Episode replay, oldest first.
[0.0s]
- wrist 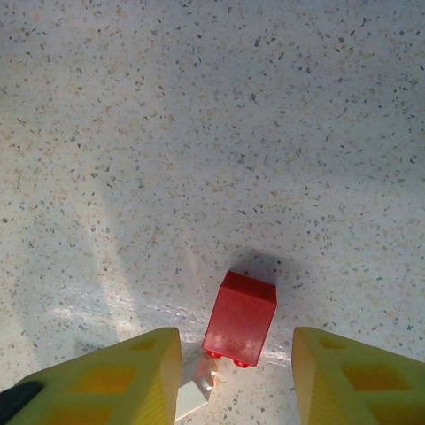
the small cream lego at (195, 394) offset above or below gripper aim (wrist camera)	down by 11 cm
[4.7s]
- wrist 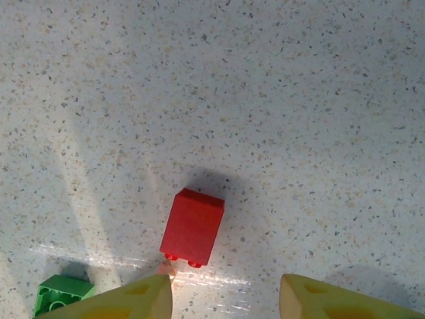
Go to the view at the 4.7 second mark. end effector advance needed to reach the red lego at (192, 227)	9 cm
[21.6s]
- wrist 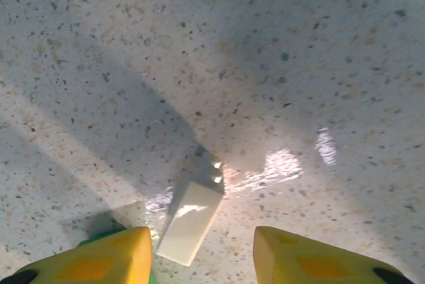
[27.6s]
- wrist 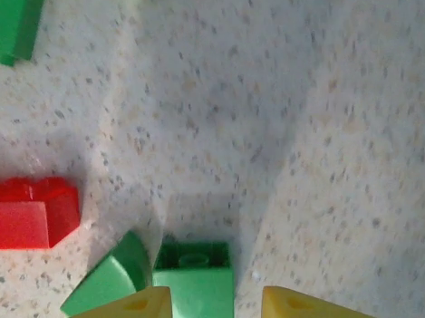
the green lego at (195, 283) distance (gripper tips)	5 cm
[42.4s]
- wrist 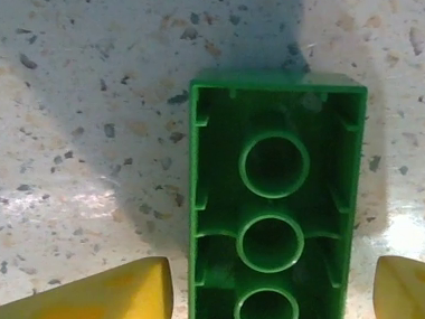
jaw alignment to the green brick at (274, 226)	right by 0 cm; up by 1 cm
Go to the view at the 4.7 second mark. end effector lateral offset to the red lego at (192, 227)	left by 2 cm
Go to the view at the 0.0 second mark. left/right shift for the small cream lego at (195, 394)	left by 2 cm
